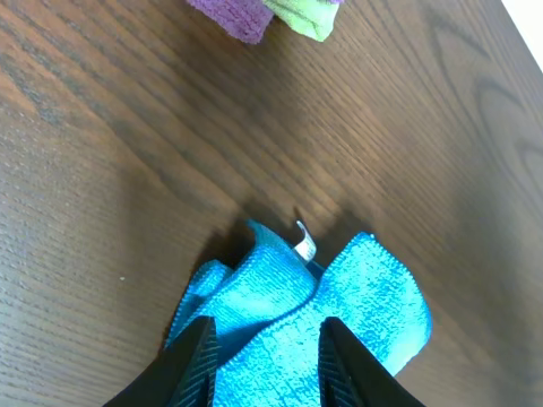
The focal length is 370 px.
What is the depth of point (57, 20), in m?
0.18
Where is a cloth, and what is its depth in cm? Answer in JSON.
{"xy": [269, 303], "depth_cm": 19.8}
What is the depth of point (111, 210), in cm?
19.3
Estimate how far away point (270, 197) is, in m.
0.24
